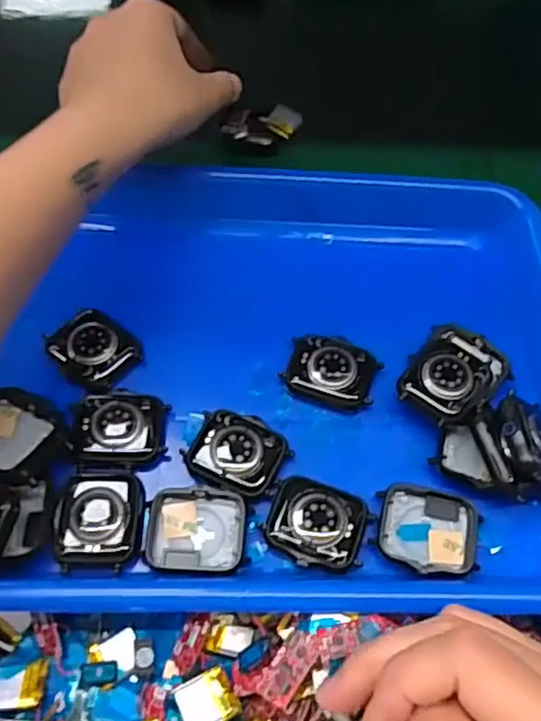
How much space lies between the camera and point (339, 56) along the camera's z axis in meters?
1.66

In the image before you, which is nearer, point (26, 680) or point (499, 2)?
point (26, 680)

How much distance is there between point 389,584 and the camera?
0.929 feet

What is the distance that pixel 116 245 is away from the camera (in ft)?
1.20

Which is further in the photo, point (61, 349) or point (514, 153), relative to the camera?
point (514, 153)

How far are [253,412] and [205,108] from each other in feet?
0.52

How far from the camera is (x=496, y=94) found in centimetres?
186.8

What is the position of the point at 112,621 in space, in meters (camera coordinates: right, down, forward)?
(-0.068, 0.112, 0.279)

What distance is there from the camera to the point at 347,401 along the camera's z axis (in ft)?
1.06

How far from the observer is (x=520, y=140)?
1.88 m

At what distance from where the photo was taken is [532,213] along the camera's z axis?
37.4cm

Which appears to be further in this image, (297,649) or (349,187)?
(349,187)

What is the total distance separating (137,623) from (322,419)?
12.6 cm

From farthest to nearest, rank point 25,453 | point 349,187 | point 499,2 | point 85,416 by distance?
point 499,2
point 349,187
point 85,416
point 25,453

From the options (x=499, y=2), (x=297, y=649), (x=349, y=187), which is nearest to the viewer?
(x=297, y=649)

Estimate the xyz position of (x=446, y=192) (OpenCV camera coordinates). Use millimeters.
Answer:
(108, -102, 395)

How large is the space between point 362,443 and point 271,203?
0.543ft

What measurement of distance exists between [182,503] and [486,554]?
0.14 meters

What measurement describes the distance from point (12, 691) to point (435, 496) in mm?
199

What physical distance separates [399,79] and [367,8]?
219mm

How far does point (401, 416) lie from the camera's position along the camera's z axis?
324mm

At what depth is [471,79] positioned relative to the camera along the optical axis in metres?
1.86

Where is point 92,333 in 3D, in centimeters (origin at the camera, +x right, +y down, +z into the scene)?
(-9.0, -1.3, 33.0)
